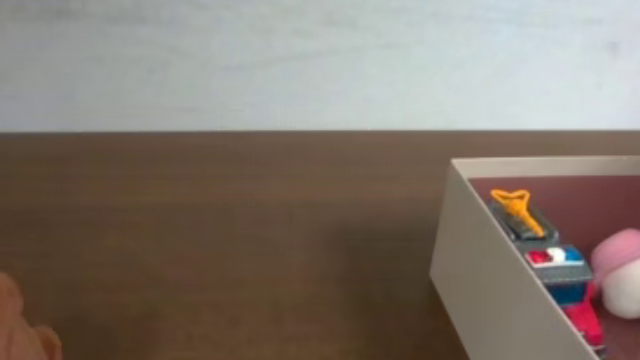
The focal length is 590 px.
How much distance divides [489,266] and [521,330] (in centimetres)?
4.5

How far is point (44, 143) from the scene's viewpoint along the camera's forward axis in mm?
564

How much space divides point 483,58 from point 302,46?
0.19m

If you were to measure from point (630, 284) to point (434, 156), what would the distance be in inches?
10.17

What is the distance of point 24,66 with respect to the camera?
557mm

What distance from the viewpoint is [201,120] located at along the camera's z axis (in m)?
0.61

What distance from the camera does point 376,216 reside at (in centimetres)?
48.2

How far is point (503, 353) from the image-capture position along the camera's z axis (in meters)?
0.30

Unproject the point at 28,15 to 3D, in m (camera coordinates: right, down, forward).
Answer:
(-0.268, -0.151, 0.537)

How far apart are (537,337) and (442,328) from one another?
0.351ft

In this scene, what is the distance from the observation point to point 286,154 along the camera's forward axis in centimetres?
57.6

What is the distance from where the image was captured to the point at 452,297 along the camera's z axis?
374 millimetres

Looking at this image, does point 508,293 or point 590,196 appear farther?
point 590,196

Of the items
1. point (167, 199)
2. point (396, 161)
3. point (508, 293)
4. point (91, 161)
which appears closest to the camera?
point (508, 293)

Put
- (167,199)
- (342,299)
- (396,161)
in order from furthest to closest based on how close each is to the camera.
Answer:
(396,161)
(167,199)
(342,299)

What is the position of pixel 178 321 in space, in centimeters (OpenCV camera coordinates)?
(-8.8, 8.7, 35.9)

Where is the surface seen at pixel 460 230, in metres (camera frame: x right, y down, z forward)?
(0.085, 0.031, 0.357)

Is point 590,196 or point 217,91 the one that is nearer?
point 590,196

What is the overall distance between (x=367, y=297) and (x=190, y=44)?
1.042ft

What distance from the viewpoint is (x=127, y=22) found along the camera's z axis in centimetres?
55.3

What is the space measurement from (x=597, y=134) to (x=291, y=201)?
386mm

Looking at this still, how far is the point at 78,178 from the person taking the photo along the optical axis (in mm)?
511

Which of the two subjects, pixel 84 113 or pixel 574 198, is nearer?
pixel 574 198
